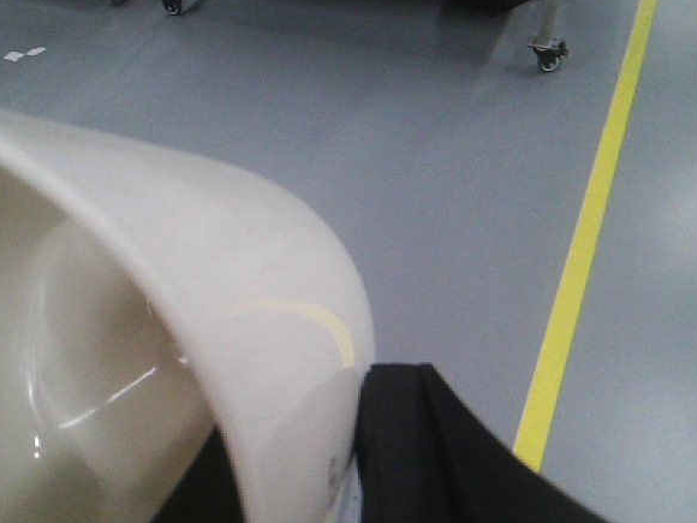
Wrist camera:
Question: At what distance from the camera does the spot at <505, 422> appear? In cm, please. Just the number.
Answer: 115.6

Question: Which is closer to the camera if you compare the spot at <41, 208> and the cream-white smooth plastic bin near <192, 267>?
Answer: cream-white smooth plastic bin near <192, 267>

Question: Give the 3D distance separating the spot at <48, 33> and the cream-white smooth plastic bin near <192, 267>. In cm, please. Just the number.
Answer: 258.1

